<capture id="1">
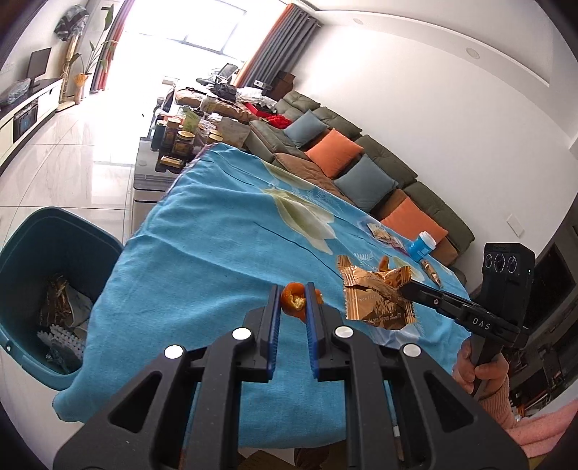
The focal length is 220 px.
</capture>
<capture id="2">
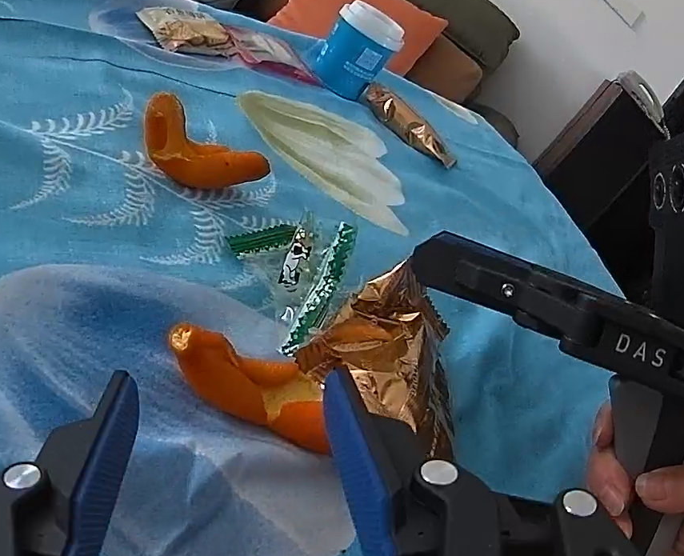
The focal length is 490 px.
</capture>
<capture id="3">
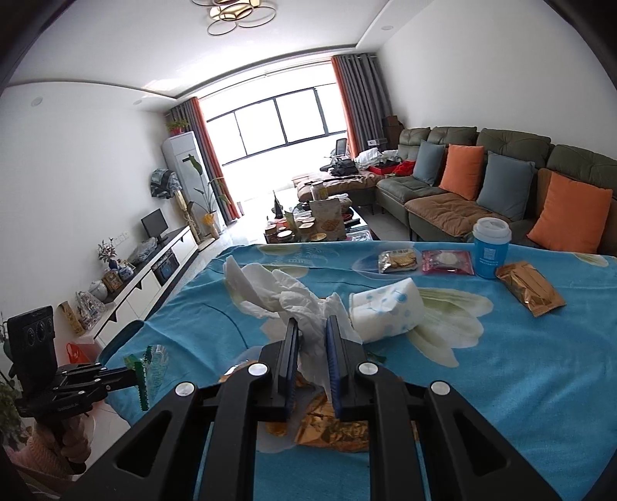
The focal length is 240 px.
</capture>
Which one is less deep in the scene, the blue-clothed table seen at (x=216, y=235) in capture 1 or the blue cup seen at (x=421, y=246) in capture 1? blue-clothed table
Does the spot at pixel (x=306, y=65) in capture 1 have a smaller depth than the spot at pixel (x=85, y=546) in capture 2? No.
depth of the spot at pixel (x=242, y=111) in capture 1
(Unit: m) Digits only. 2.19
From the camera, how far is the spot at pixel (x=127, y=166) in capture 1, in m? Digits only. 1.27
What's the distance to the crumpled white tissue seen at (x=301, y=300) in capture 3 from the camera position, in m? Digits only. 0.13
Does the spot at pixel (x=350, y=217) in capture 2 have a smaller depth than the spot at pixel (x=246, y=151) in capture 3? Yes.
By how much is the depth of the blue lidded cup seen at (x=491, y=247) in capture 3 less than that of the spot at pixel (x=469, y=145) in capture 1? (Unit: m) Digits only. 1.13
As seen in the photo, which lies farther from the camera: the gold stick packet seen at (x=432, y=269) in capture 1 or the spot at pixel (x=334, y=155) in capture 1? spot at pixel (x=334, y=155) in capture 1
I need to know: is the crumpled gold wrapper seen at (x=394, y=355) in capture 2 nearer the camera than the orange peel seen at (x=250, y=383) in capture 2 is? No.
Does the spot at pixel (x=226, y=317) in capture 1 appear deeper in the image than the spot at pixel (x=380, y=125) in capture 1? No.
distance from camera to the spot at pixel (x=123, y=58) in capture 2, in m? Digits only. 0.24
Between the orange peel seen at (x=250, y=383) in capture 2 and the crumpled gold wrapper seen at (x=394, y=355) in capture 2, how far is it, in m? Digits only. 0.06
